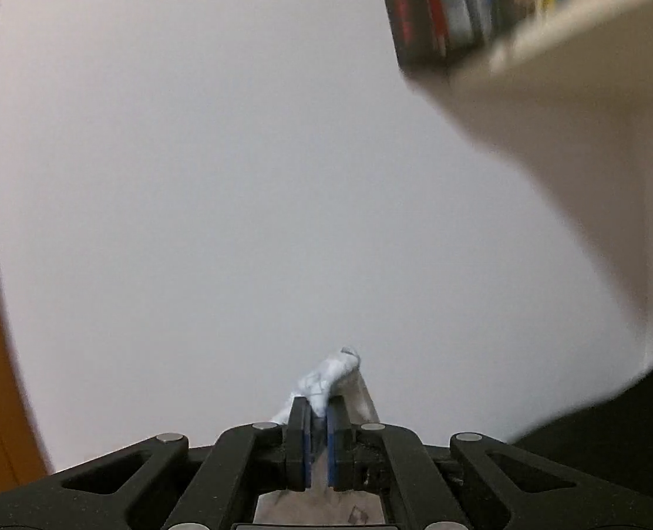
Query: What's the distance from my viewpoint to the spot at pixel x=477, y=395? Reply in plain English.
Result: The camera is separated from the spot at pixel x=477, y=395 by 13.7 in.
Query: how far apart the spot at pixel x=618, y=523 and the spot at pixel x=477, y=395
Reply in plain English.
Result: Taking depth into account, the spot at pixel x=618, y=523 and the spot at pixel x=477, y=395 are 12.6 in apart.
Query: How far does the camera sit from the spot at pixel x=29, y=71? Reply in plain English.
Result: Along the camera's viewing axis, the spot at pixel x=29, y=71 is 10.3 in out.
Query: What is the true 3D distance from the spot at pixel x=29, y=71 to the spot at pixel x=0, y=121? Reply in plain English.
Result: The estimated distance from the spot at pixel x=0, y=121 to the spot at pixel x=29, y=71 is 1.8 in.
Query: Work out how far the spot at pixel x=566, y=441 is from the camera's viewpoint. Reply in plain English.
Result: Relative to the camera, the spot at pixel x=566, y=441 sits at a depth of 10.7 in.
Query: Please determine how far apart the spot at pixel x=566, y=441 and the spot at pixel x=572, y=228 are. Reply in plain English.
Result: Measured point to point, the spot at pixel x=566, y=441 and the spot at pixel x=572, y=228 are 7.6 in apart.
